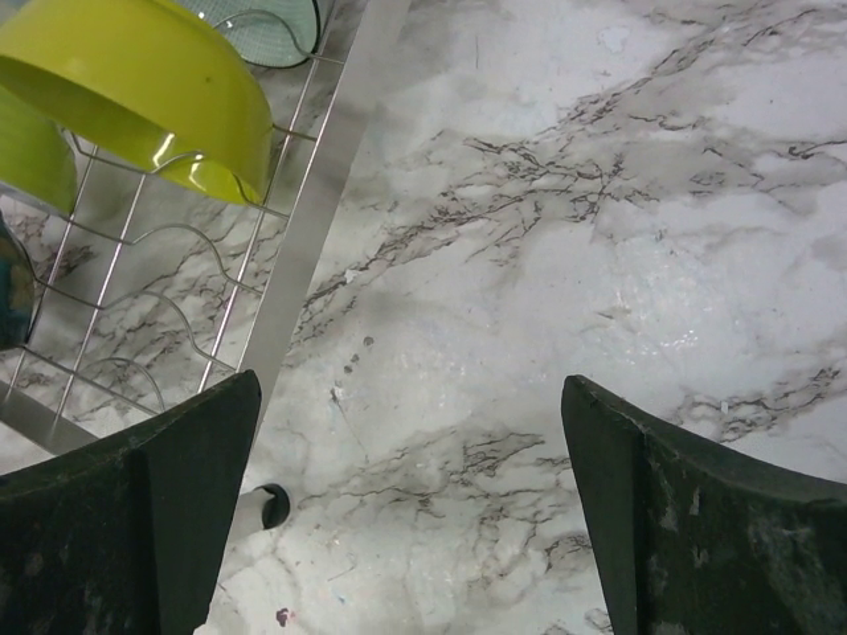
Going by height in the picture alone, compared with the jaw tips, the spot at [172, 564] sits lower.
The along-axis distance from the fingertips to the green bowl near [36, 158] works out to 0.14 m.
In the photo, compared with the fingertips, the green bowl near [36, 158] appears higher.
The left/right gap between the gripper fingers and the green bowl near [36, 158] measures 0.18 m left.
